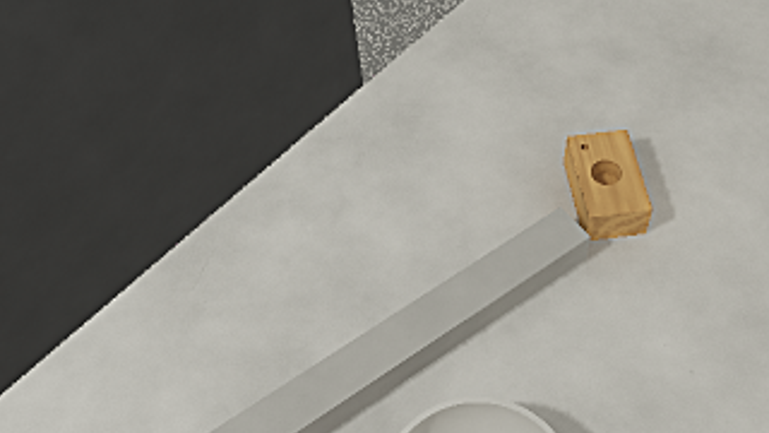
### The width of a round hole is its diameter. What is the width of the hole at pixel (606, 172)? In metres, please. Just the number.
0.019

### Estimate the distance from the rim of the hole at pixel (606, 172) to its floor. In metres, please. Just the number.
0.014

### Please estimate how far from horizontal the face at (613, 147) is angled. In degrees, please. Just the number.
1

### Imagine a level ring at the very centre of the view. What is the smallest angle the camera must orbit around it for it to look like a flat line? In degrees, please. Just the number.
54

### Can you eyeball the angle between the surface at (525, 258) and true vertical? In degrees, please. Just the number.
89

